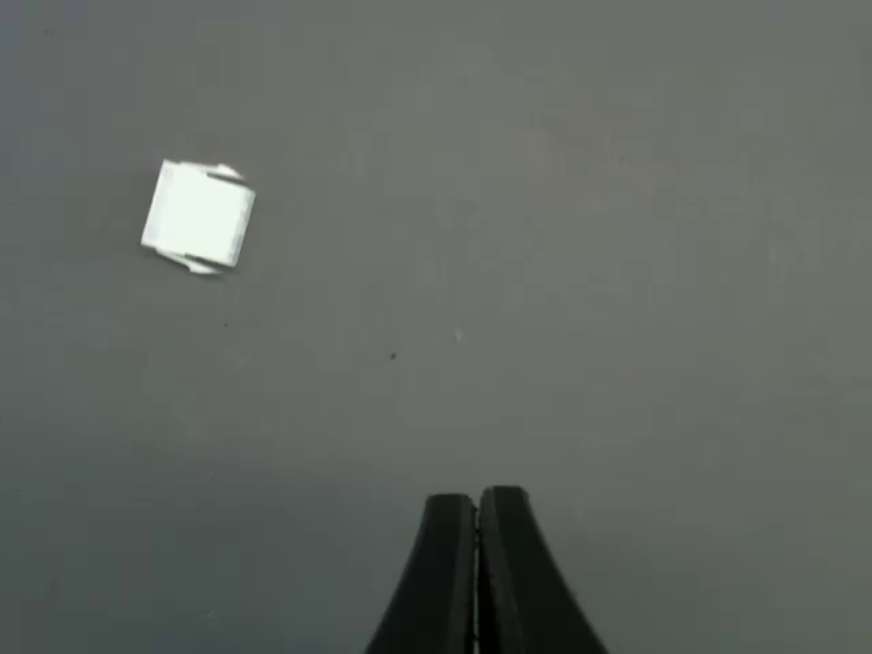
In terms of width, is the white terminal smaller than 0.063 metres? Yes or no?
Yes
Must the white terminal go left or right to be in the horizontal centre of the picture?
Right
